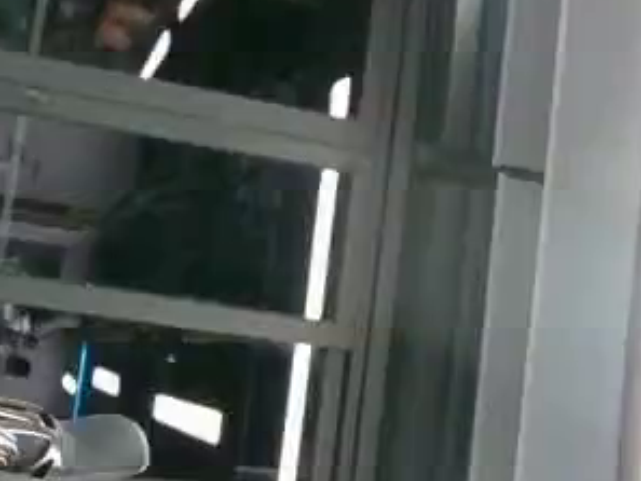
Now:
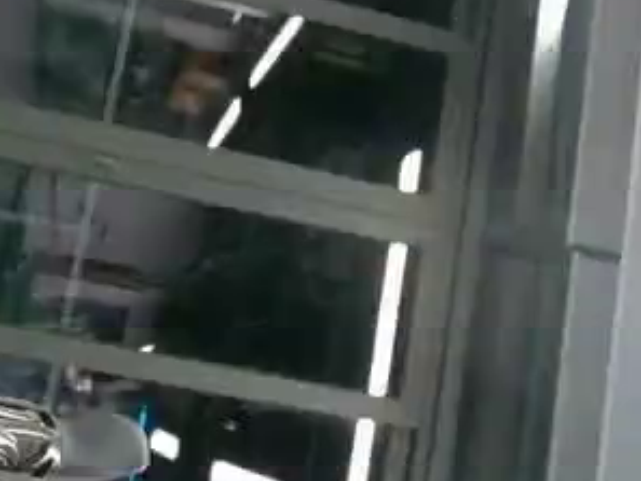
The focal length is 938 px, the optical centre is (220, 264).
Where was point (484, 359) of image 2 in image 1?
[416, 281]
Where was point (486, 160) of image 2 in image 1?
[413, 84]
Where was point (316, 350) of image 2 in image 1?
[252, 278]
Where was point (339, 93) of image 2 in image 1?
[269, 21]
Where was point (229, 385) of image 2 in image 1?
[167, 316]
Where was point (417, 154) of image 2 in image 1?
[346, 79]
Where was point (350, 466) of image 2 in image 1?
[289, 390]
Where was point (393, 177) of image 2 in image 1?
[324, 104]
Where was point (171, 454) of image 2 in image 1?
[114, 390]
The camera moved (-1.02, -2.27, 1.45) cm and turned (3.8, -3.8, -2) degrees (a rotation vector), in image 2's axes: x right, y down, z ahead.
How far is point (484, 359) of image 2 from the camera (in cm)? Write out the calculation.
In image 1: (416, 281)
Lens distortion: small
Without the rotation = (416, 281) rotated by (-3.8, 3.8, 2) degrees = (481, 352)
Parallax in y = 352 - 359 = -7 px, too small to triangulate
Estimated depth: about 327.9 cm
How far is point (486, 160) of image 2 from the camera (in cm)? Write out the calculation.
In image 1: (413, 84)
Lens distortion: small
Without the rotation = (413, 84) rotated by (-3.8, 3.8, 2) degrees = (482, 153)
Parallax in y = 153 - 160 = -7 px, too small to triangulate
Estimated depth: about 335.7 cm
